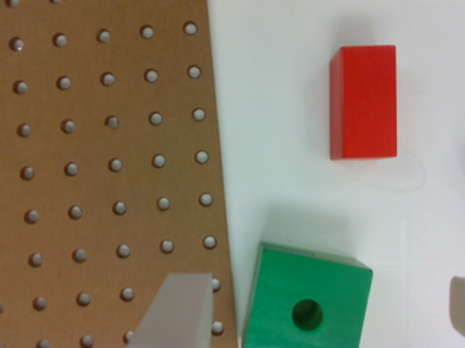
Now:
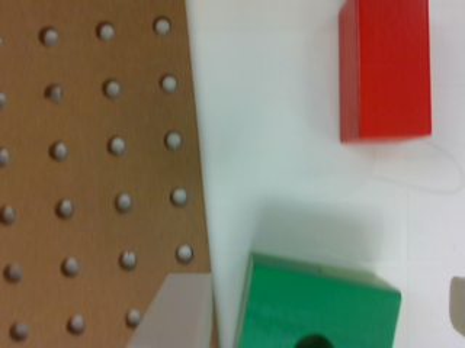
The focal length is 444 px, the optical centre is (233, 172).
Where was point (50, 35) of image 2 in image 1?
[109, 78]
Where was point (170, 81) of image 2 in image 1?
[200, 113]
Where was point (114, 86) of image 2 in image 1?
[157, 116]
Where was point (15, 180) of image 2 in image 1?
[82, 186]
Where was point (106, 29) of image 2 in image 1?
[152, 74]
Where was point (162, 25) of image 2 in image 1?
[194, 71]
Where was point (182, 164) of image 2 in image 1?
[207, 175]
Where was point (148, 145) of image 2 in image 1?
[183, 161]
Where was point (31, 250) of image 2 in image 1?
[94, 238]
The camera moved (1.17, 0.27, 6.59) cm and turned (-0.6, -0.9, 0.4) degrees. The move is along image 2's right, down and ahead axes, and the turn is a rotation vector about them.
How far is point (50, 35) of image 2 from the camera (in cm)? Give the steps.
In image 1: (109, 78)
Lens distortion: small
Corrected for the turn = (109, 78) rotated by (0.6, 0.9, -0.4) degrees = (116, 74)
Shift in x = 116 - 50 = 66 px
Pixels from centre = 116 - 233 = -117 px
Depth = (focal length * move right - pixels from centre * move ahead) / shift = (444 * 1.17 - (-117) * 6.59) / 66 = (519.48 - (-771.03)) / 66 = 1290.51 / 66 = 19.6 cm
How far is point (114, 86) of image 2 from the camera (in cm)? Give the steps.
In image 1: (157, 116)
Lens distortion: small
Corrected for the turn = (157, 116) rotated by (0.6, 0.9, -0.4) degrees = (164, 112)
Shift in x = 164 - 114 = 50 px
Pixels from centre = 164 - 233 = -69 px
Depth = (focal length * move right - pixels from centre * move ahead) / shift = (444 * 1.17 - (-69) * 6.59) / 50 = (519.48 - (-454.71)) / 50 = 974.19 / 50 = 19.5 cm
